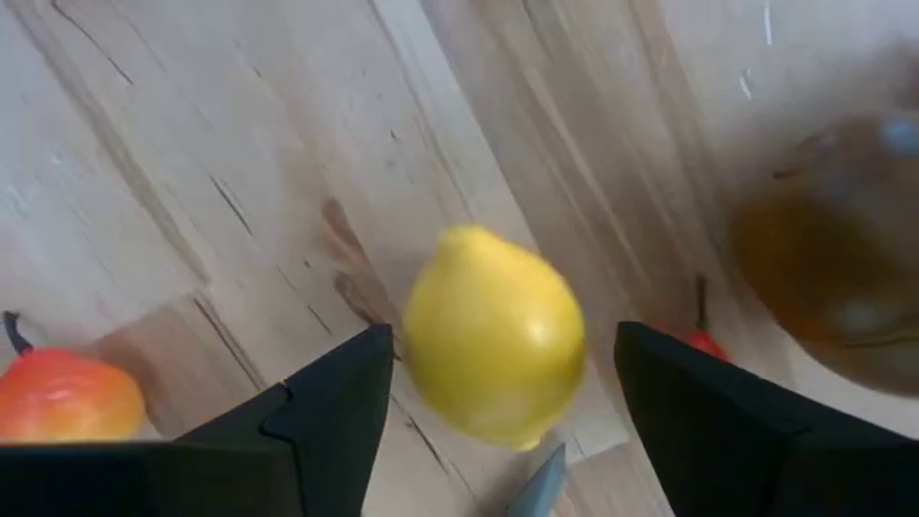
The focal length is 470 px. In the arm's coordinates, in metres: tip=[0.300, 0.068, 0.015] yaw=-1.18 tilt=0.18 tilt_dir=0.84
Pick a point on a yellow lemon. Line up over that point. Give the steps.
Yellow lemon: at (494, 352)
Going straight down, the gripper lands at: (513, 339)
Gap right in the image ≈ -0.004 m
Gap up in the image ≈ 0.002 m
Image right, in the arm's axes = (cos(yaw), sin(yaw)) = (cos(-1.18), sin(-1.18)) = (0.381, -0.925)
Image up, in the arm's axes = (-sin(yaw), cos(yaw)) = (0.925, 0.381)
Move = gap right * image right + gap up * image up = -0.004 * (0.381, -0.925) + 0.002 * (0.925, 0.381) = (0.000, 0.004) m
Goal = tip + move = (0.300, 0.068) + (0.000, 0.004) = (0.300, 0.072) m
Length of the move = sqrt(0.000^2 + 0.004^2) = 0.004 m
Lined up before the move (within 0.02 m)? 0.004 < 0.02, so yes
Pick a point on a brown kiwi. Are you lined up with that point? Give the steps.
Brown kiwi: at (842, 246)
Going straight down, the gripper lands at: (513, 339)
Gap right in the image ≈ 0.066 m
Gap up in the image ≈ 0.025 m
Image right, in the arm's axes = (cos(yaw), sin(yaw)) = (cos(-1.18), sin(-1.18)) = (0.381, -0.925)
Image up, in the arm's axes = (-sin(yaw), cos(yaw)) = (0.925, 0.381)
Move = gap right * image right + gap up * image up = 0.066 * (0.381, -0.925) + 0.025 * (0.925, 0.381) = (0.048, -0.052) m
Goal = tip + move = (0.300, 0.068) + (0.048, -0.052) = (0.348, 0.016) m
Length of the move = sqrt(0.048^2 + (-0.052)^2) = 0.071 m
Lined up (within 0.02 m)? 0.071 >= 0.02, so no
